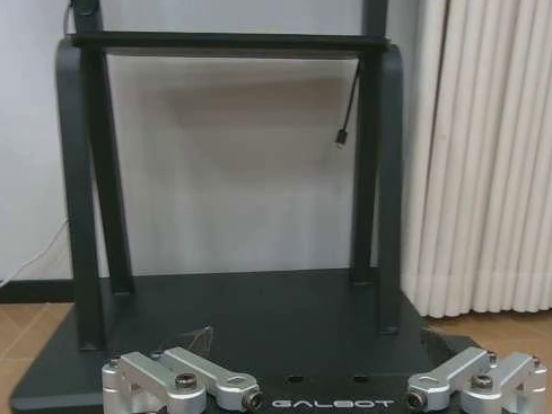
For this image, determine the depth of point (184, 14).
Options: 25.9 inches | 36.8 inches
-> 36.8 inches
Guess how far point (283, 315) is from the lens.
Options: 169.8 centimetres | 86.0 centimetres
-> 86.0 centimetres
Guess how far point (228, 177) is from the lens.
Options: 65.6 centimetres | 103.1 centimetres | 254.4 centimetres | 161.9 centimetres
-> 103.1 centimetres
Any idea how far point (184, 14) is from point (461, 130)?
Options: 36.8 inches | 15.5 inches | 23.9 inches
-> 23.9 inches
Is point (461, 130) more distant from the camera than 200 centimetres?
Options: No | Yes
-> No
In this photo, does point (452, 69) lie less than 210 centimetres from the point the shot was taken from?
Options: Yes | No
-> Yes
